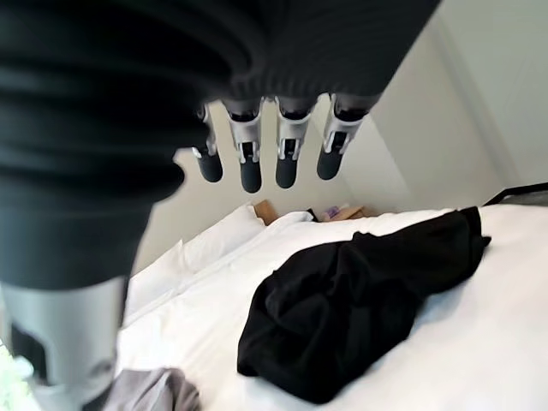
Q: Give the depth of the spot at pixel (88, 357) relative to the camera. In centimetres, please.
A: 7.3 cm
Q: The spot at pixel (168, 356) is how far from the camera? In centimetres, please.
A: 66.0 cm
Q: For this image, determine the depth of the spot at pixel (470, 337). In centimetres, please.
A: 28.6 cm
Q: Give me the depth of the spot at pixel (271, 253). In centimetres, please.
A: 93.5 cm
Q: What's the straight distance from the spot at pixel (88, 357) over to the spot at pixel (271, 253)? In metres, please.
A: 0.870 m
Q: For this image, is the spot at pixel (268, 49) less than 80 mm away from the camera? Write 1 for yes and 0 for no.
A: 1
